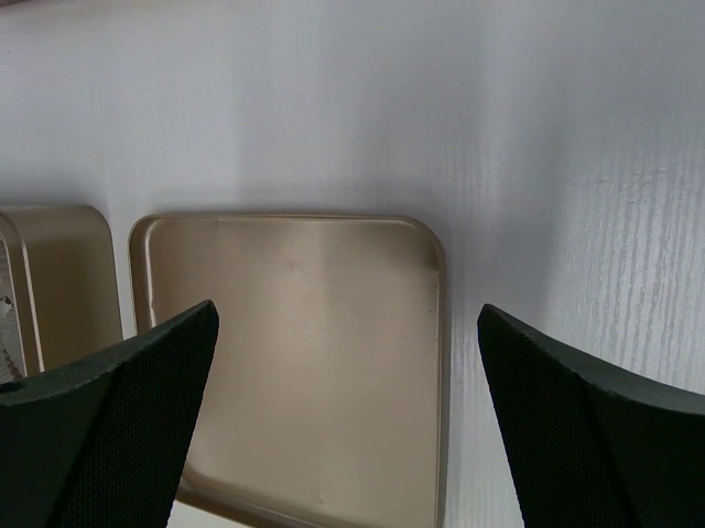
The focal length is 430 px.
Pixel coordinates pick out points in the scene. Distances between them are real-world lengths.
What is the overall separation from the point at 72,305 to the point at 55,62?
15.3 cm

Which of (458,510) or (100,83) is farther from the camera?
(100,83)

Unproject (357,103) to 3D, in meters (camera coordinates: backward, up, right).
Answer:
(-0.200, 0.074, 0.002)

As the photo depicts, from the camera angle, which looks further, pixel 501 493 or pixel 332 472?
pixel 332 472

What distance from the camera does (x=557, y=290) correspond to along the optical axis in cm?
18.1

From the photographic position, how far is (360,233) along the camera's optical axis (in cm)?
21.0

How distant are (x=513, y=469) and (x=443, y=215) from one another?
109 millimetres

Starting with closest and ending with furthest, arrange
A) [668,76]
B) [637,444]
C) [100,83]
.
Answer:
[637,444] → [668,76] → [100,83]

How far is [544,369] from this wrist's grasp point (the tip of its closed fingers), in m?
0.07

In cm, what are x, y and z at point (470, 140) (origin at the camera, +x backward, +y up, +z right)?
(-18.4, 5.3, 5.0)

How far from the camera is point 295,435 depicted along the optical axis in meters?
0.25

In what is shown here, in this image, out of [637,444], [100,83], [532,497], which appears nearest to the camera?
[637,444]

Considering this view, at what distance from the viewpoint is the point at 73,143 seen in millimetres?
272

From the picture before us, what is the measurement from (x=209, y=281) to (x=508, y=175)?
6.71 inches

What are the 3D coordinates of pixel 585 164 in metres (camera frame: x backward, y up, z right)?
(-0.170, 0.039, 0.092)

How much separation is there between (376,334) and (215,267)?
101 mm

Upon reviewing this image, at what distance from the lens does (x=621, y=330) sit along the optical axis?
0.573 ft

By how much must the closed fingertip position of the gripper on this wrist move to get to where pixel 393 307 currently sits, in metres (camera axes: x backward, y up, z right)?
(-0.061, -0.003, 0.022)

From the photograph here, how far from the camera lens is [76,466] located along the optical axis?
7.5 cm

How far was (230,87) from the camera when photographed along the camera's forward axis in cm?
22.4

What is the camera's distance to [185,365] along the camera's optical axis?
0.12 meters

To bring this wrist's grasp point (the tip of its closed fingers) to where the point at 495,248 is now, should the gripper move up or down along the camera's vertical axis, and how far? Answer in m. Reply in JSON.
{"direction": "up", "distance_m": 0.025}

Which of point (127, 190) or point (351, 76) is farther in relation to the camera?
point (127, 190)

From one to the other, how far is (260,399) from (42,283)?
5.37 inches

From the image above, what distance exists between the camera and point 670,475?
6.1 cm

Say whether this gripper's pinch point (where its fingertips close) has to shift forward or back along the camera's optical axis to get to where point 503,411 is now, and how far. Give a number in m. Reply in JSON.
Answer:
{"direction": "back", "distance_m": 0.023}

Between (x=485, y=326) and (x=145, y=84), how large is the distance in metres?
0.23
